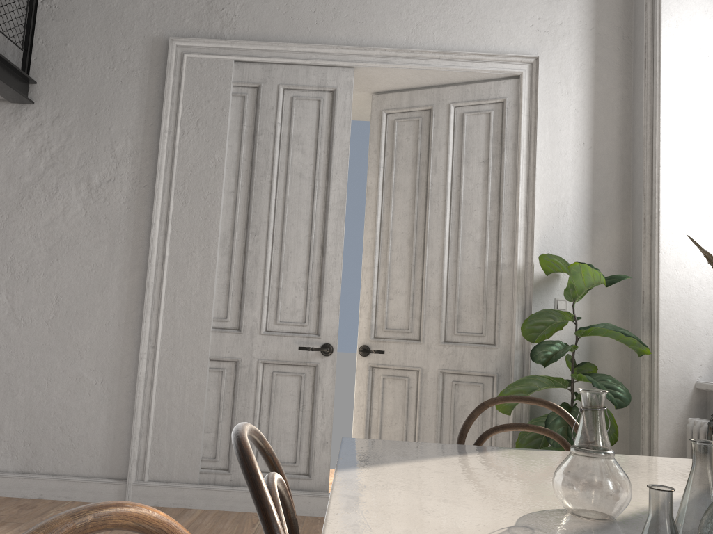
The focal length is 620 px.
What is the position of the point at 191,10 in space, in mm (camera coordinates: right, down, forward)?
(-1079, -1717, 4047)

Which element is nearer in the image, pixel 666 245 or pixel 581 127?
pixel 666 245

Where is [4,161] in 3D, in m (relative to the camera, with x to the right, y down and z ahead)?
(-2.25, -0.71, 3.95)

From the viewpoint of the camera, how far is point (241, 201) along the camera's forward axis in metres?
3.95

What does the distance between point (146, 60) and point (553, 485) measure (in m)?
3.81

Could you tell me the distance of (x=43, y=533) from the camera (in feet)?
1.45

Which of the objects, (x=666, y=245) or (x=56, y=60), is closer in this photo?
(x=666, y=245)

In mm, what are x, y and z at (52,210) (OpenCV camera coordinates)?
(-1926, -393, 3913)

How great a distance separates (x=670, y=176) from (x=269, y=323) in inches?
99.2

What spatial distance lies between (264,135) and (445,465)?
2.95 m

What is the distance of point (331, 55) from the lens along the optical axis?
400cm

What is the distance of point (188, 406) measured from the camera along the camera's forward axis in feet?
12.4

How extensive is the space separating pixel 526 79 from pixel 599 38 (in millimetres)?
552

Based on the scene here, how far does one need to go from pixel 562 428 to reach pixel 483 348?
789 millimetres

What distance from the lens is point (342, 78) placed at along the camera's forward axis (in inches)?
158

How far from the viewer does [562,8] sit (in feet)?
13.2

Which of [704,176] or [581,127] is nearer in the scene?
[704,176]

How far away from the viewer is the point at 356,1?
4.04 metres

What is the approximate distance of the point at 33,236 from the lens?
3896 millimetres

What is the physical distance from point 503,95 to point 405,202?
940mm

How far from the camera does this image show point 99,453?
3.75 metres
